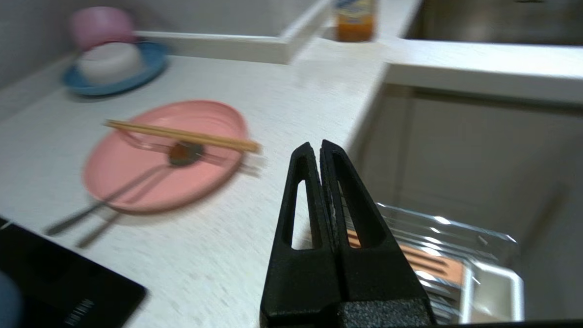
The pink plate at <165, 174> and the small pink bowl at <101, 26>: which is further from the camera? The small pink bowl lies farther out.
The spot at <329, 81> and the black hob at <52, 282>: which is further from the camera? The spot at <329, 81> lies farther out.
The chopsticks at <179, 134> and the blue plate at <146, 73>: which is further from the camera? The blue plate lies farther out.
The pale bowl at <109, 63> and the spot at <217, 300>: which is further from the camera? The pale bowl at <109, 63> lies farther out.
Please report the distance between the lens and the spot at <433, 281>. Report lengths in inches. Its depth is about 21.4in.
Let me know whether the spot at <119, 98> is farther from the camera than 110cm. No.
